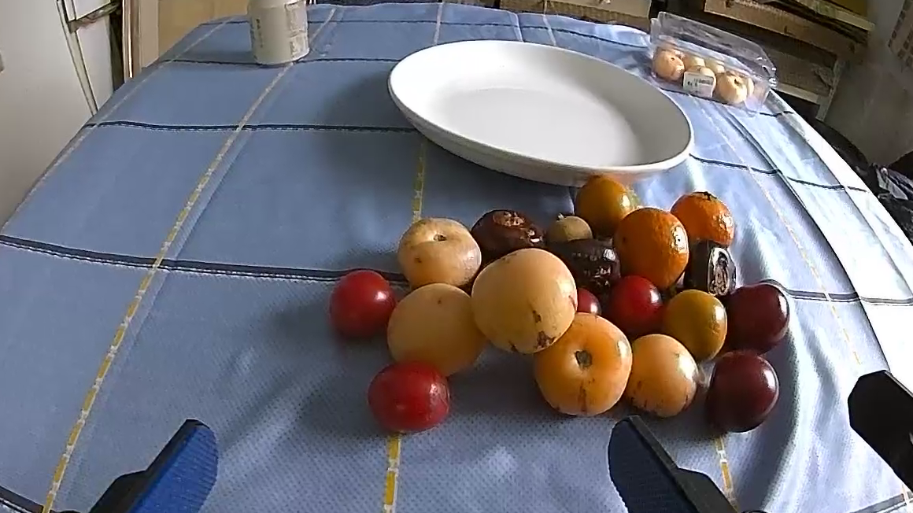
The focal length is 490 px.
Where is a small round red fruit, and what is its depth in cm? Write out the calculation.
Pixel: (410, 397)
Edges: (367, 397), (449, 397)
Size in the image = 449 - 367 = 82 px
Physical size ≈ 3.3 cm
Distance = focal length × physical size / size in the image = 490 × 3.3 / 82 = 19.7 cm
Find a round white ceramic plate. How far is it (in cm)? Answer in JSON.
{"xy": [545, 113], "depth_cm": 39.9}
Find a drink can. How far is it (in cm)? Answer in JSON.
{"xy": [279, 7], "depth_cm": 43.0}
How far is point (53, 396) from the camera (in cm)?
19.7
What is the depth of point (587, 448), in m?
0.195
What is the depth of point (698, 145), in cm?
39.2
